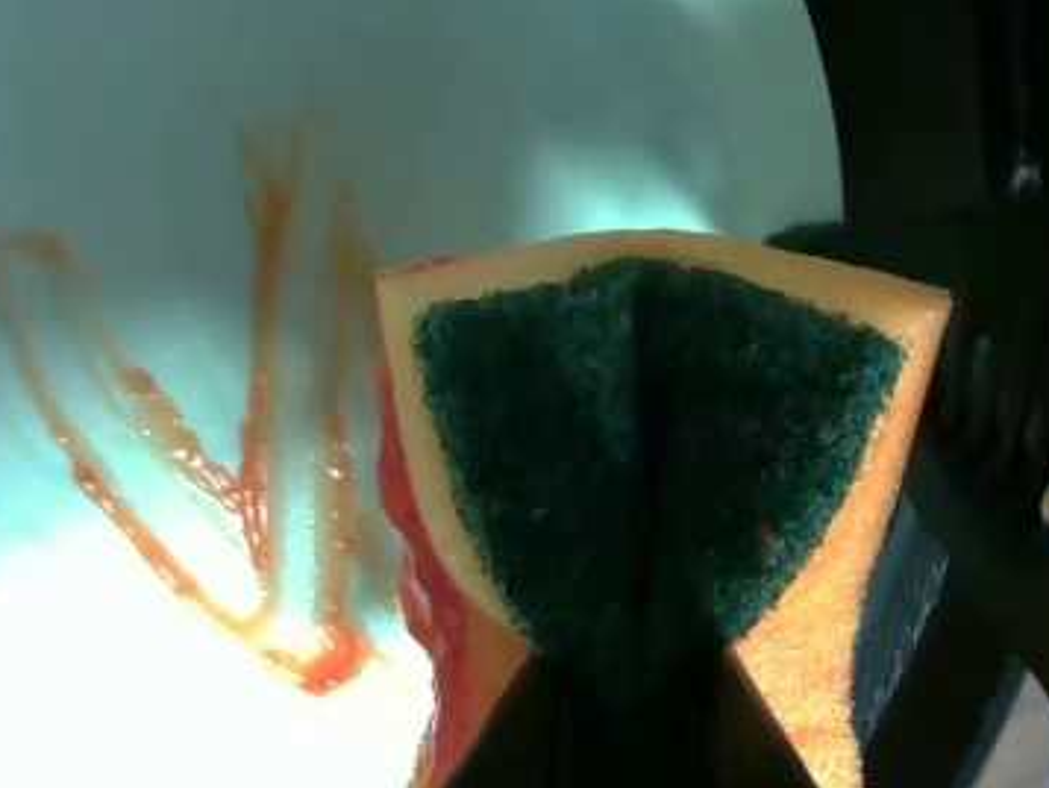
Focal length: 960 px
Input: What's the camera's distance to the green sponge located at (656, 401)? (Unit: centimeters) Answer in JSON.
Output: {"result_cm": 8.1}
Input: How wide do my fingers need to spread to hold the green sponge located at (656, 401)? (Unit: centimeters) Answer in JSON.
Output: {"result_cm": 3.6}
